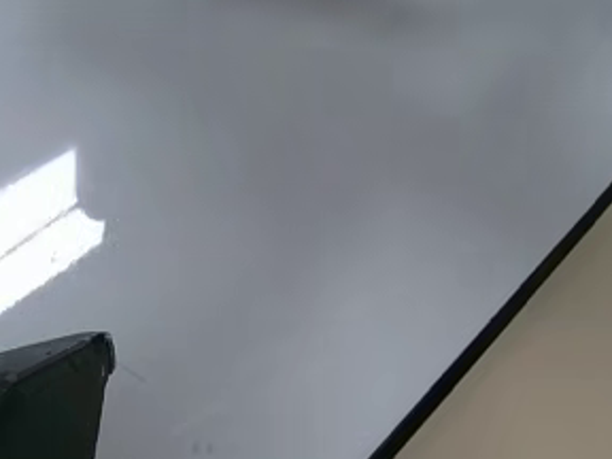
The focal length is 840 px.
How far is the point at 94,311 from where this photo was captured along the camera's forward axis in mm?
183

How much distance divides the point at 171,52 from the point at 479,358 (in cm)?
11.6

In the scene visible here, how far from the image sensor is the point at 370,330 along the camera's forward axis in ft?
0.719

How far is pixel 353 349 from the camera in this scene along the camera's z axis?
215 mm

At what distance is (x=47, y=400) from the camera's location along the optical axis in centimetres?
8.1

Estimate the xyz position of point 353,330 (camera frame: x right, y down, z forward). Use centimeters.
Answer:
(1.2, 2.7, 21.7)

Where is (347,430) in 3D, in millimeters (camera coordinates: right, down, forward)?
(10, 50, 204)

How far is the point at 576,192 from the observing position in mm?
277

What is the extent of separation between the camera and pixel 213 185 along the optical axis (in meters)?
0.208

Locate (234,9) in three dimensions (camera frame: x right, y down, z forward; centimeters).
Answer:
(-1.9, -5.8, 22.9)

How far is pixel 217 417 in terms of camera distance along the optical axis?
0.625ft

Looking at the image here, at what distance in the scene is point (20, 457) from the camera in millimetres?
72

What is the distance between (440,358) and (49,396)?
0.518 ft

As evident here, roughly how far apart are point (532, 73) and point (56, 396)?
23.4cm

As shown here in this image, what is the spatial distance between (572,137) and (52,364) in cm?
23.7

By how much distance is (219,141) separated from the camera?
21.3cm
